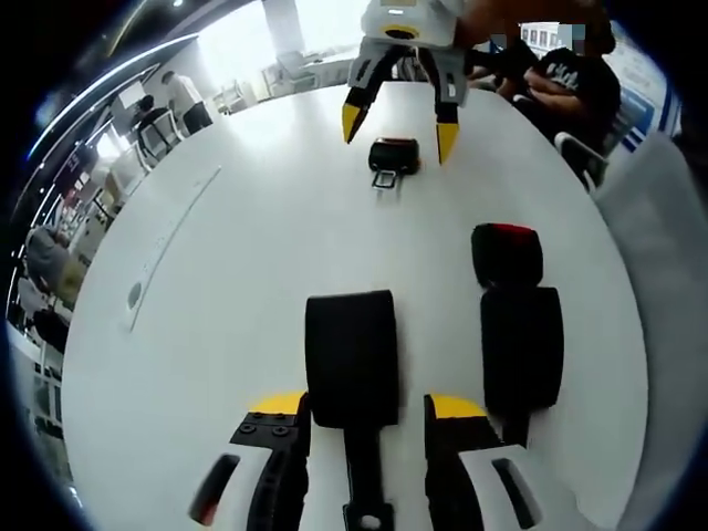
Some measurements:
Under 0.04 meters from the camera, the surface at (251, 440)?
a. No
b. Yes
a.
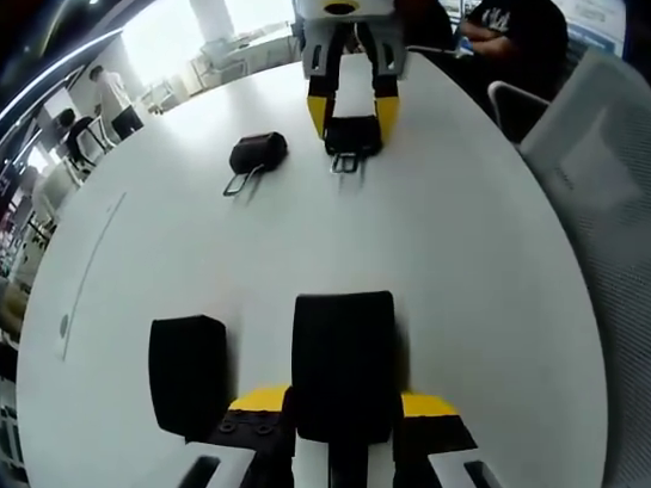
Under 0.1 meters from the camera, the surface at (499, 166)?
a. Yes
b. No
b.
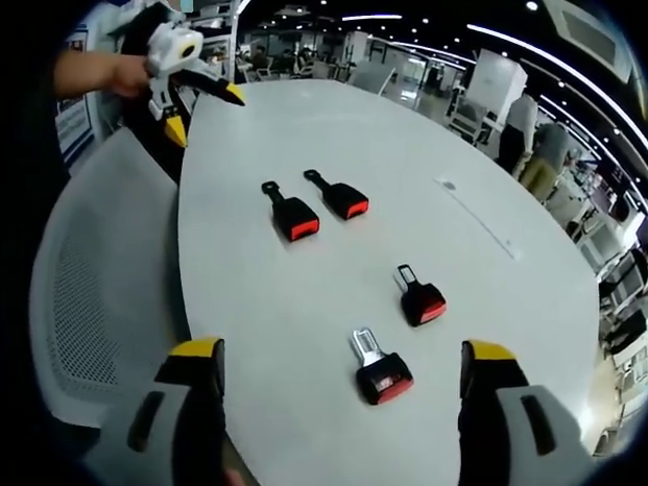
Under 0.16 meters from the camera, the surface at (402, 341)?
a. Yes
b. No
b.
